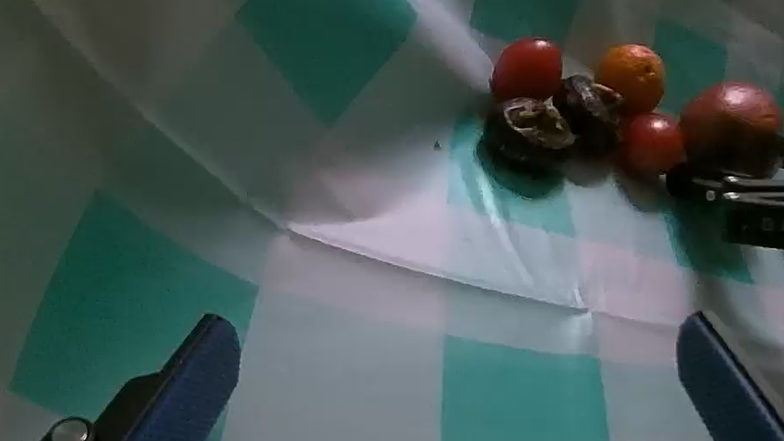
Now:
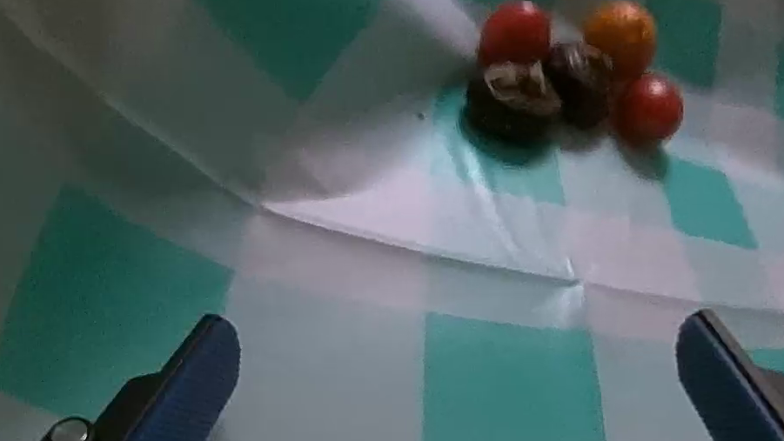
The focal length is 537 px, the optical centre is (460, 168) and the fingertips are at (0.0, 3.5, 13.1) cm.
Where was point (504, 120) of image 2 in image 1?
[520, 153]
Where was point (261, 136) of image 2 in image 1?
[289, 157]
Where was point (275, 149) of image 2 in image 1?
[302, 171]
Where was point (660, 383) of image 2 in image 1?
[666, 405]
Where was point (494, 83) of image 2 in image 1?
[512, 115]
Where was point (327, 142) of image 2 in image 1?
[351, 166]
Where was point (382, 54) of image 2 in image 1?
[404, 83]
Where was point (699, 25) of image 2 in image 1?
[705, 67]
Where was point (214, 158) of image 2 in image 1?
[242, 176]
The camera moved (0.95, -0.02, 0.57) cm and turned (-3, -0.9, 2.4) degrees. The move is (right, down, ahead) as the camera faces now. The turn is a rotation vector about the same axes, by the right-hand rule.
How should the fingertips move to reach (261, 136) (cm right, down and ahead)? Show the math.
In image 1: (289, 157)
Lens distortion: too large to triangulate
Depth ≈ 15.5 cm
Right of the camera ≈ -6.0 cm
Down from the camera ≈ -1.0 cm
From the fingertips = (right, down, depth) - fingertips = (-6.0, -1.0, 15.5) - (0.0, 3.5, 13.1) = (-6.0, -4.5, 2.4) cm
Between the fingers? no
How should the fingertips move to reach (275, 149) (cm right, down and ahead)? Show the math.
In image 1: (302, 171)
Lens distortion: too large to triangulate
Depth ≈ 16.1 cm
Right of the camera ≈ -5.8 cm
Down from the camera ≈ -0.6 cm
From the fingertips = (right, down, depth) - fingertips = (-5.8, -0.6, 16.1) - (0.0, 3.5, 13.1) = (-5.8, -4.1, 3.0) cm
Between the fingers? no
